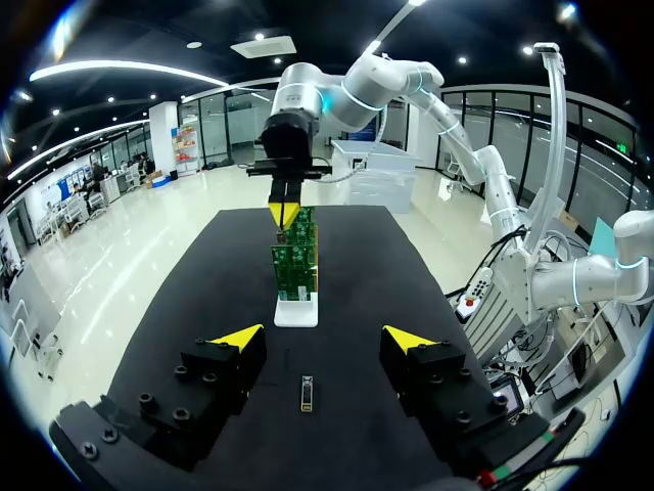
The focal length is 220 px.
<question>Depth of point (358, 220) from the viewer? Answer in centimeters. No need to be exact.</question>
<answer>74</answer>
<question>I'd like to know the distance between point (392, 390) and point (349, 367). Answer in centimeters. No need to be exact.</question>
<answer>8</answer>
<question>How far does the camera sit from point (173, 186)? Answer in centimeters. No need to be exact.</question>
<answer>406</answer>
